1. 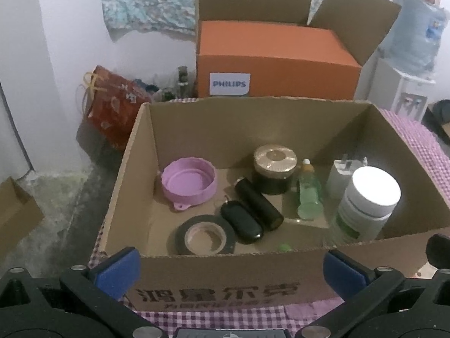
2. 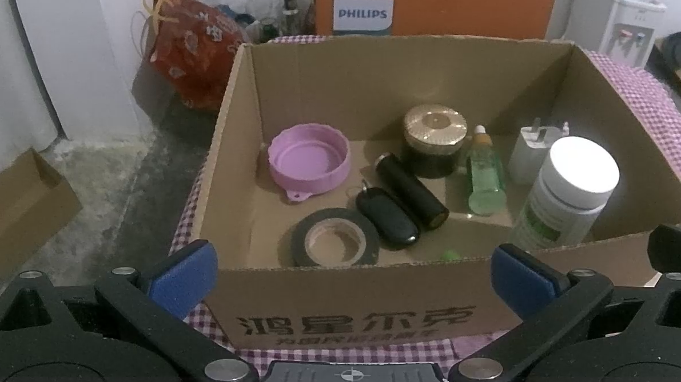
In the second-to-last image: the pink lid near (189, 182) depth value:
36 cm
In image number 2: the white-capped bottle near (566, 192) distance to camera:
24 cm
